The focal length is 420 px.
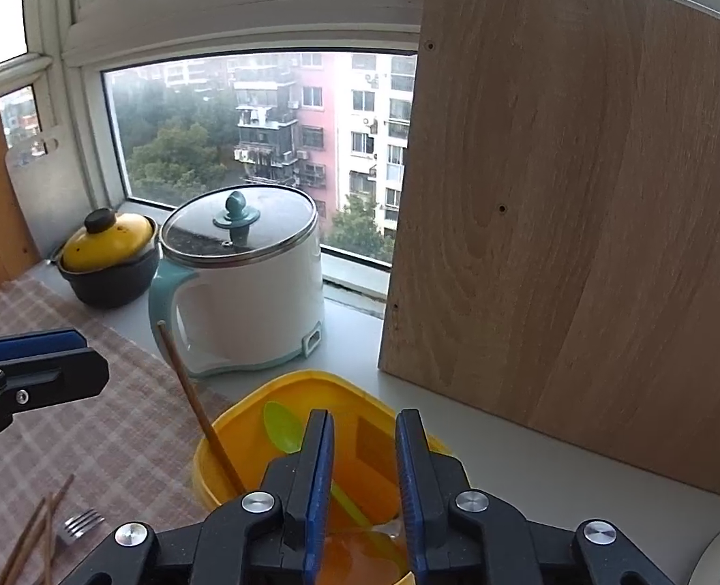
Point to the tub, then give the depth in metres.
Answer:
(230,427), 0.237 metres

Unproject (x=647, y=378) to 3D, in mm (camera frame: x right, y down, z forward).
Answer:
(255, 73, 303)

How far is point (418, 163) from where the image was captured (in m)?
0.34

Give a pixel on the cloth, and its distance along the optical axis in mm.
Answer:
(135, 427), 375 mm

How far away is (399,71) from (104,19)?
488 millimetres

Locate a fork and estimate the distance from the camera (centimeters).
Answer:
[80,523], 28.2 centimeters

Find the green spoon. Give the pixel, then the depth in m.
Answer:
[281,425], 0.260 m

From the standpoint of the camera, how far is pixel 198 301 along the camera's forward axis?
37.2cm

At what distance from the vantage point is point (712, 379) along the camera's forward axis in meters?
0.27

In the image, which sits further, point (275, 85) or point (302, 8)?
point (275, 85)

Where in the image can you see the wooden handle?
(192, 395)

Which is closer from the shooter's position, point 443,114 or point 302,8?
point 443,114

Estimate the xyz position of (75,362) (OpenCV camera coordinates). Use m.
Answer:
(-0.106, 0.024, 0.128)

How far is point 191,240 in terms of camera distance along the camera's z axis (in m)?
0.38

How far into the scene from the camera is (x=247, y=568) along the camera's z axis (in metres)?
0.06

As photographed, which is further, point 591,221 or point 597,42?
point 591,221

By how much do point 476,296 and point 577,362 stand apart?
11.1cm

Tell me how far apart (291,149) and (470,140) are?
301mm

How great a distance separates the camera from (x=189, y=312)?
37.2cm

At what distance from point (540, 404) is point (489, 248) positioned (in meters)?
0.16

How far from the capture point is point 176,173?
671mm

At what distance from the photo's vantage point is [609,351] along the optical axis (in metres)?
0.31
